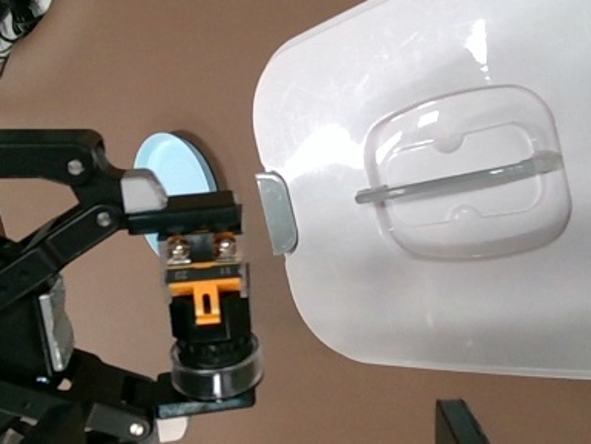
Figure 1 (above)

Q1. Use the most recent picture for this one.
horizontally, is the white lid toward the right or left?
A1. right

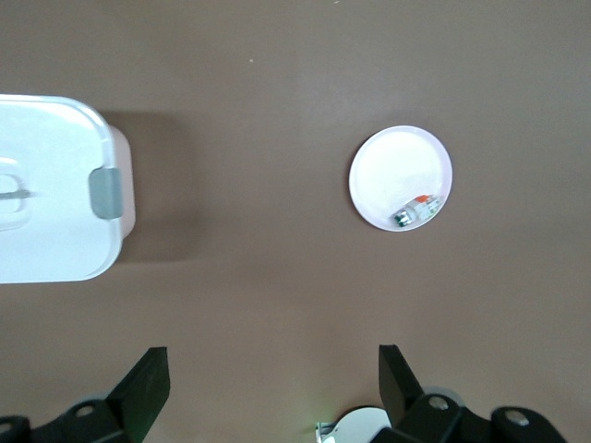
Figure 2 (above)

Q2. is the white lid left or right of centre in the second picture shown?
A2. left

